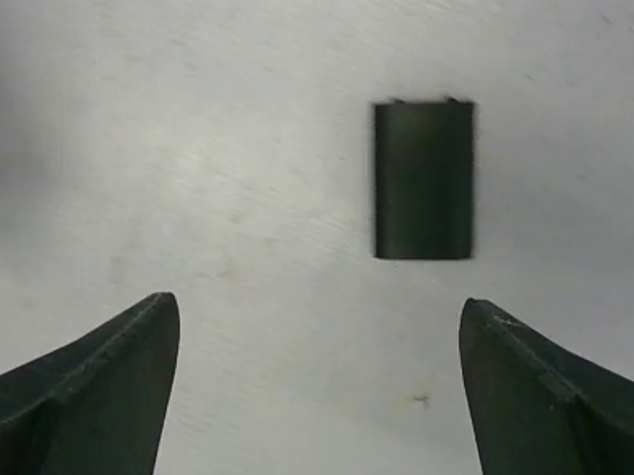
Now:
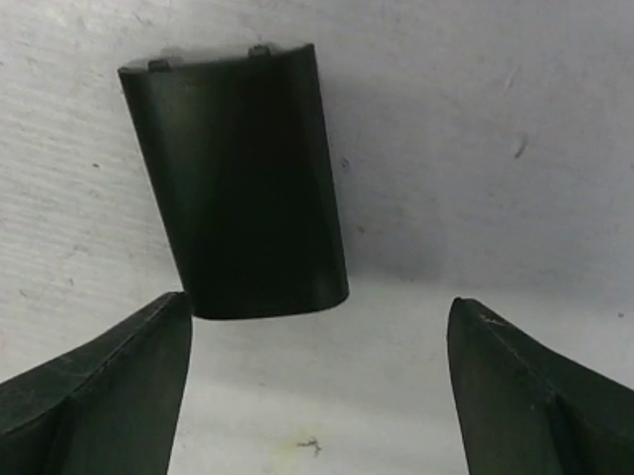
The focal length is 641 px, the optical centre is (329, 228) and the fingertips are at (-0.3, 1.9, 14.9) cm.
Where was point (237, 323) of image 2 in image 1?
[403, 265]
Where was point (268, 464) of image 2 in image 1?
[387, 416]
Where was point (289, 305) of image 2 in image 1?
[438, 255]
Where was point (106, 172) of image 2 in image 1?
[347, 163]
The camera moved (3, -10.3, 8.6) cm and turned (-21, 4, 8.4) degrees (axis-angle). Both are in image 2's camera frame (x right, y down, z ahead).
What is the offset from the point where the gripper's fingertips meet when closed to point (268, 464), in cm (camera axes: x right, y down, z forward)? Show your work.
Same point in image 1: (387, 416)
Lens distortion: small
Corrected for the turn = (387, 416) rotated by (21, -4, -8.4) degrees = (349, 169)
Parallax in y = 169 - 464 = -295 px
Pixels from centre = 169 - 228 = -59 px
Depth = (focal length × move down - pixels from centre × move ahead) / parallax = (641 × (-10.3) - (-59) × 8.6) / (-295) = (-6602.3 - (-507.4)) / (-295) = -6094.9 / (-295) = 20.7 cm
Right of the camera = (x - centre x) × depth / focal length = (268 - 329) × 20.7 / 641 = -2.0 cm
Down from the camera = (y - centre y) × depth / focal length = (464 - 228) × 20.7 / 641 = 7.6 cm
Offset = (right, down, depth) - fingertips = (-2.0, 7.6, 20.7) - (-0.3, 1.9, 14.9) = (-1.7, 5.7, 5.8) cm
Is that point where the fingertips would close? no
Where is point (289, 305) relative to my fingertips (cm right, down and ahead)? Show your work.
Same point in image 1: (438, 255)
Lens distortion: small
Corrected for the turn = (438, 255) rotated by (21, -4, -8.4) degrees = (382, 0)
Parallax in y = 0 - 305 = -305 px
Pixels from centre = 0 - 228 = -228 px
Depth = (focal length × move down - pixels from centre × move ahead) / parallax = (641 × (-10.3) - (-228) × 8.6) / (-305) = (-6602.3 - (-1960.8)) / (-305) = -4641.5 / (-305) = 15.2 cm
Right of the camera = (x - centre x) × depth / focal length = (289 - 329) × 15.2 / 641 = -0.9 cm
Down from the camera = (y - centre y) × depth / focal length = (305 - 228) × 15.2 / 641 = 1.8 cm
Offset = (right, down, depth) - fingertips = (-0.9, 1.8, 15.2) - (-0.3, 1.9, 14.9) = (-0.6, -0.1, 0.3) cm
Is that point where the fingertips would close? yes
